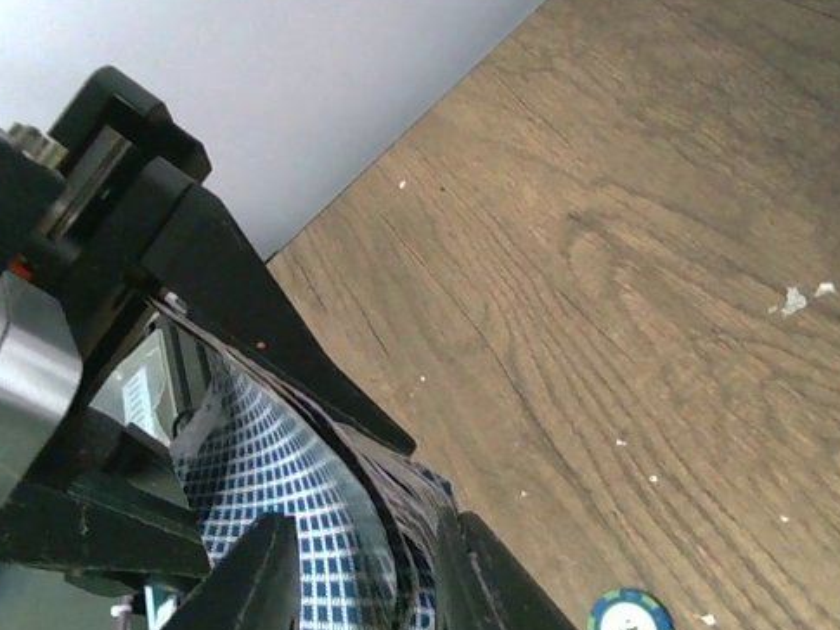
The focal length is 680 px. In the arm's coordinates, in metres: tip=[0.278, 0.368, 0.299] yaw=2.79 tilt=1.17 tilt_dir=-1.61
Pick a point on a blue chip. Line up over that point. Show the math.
Blue chip: pixel (631, 629)
Spot straight below the gripper: (411, 569)
Error right in the image ≈ -0.046 m (as if seen from straight overhead; perspective puts the point's pixel right of the landing spot)
Error up in the image ≈ 0.038 m (as if seen from straight overhead; perspective puts the point's pixel below the landing spot)
Image right, in the arm's axes = (cos(yaw), sin(yaw)) = (cos(2.79), sin(2.79)) = (-0.939, 0.344)
Image up, in the arm's axes = (-sin(yaw), cos(yaw)) = (-0.344, -0.939)
Move = error right * image right + error up * image up = -0.046 * (-0.939, 0.344) + 0.038 * (-0.344, -0.939) = (0.030, -0.052) m
New position = tip + move = (0.278, 0.368) + (0.030, -0.052) = (0.308, 0.316) m
Distance to move = sqrt(0.030^2 + (-0.052)^2) = 0.060 m
Lined up already (within 0.02 m)? 0.060 >= 0.02, so no
